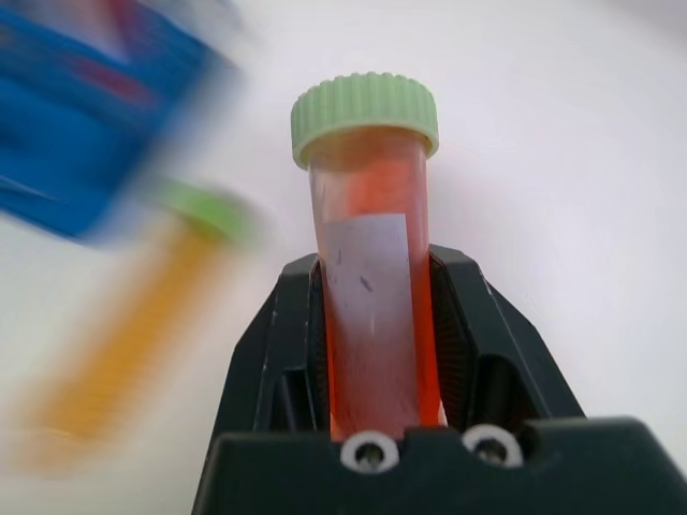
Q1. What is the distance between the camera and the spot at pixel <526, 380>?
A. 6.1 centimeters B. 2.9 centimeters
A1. A

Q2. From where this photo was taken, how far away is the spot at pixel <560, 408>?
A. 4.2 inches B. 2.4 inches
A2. B

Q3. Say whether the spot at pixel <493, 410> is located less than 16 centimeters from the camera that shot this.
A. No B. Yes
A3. B

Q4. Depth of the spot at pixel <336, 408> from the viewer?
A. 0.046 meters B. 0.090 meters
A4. B

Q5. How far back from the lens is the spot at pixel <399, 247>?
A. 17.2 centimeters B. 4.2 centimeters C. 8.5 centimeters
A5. C

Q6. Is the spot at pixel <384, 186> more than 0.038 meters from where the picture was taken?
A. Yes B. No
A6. A

